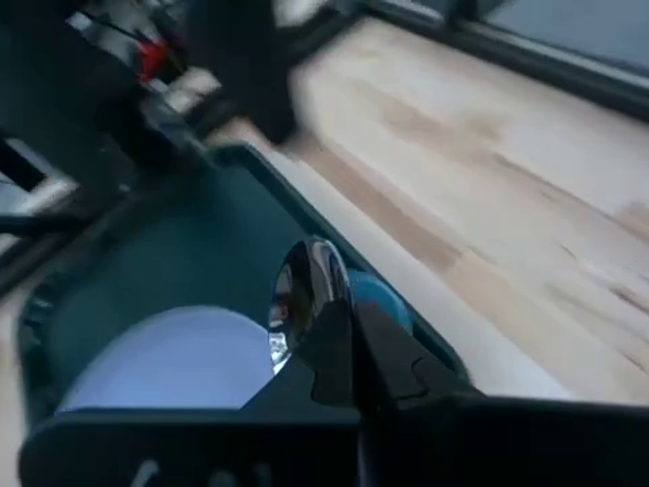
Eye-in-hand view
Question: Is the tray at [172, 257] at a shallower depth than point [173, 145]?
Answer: yes

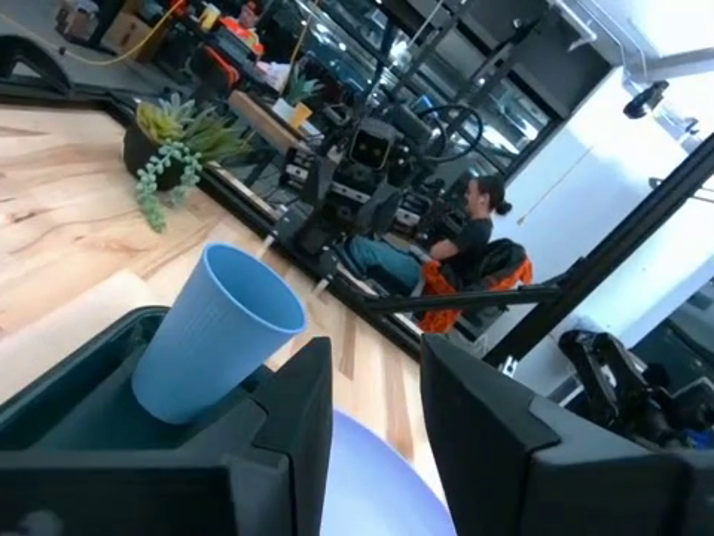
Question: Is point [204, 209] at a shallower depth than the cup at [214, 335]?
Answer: no

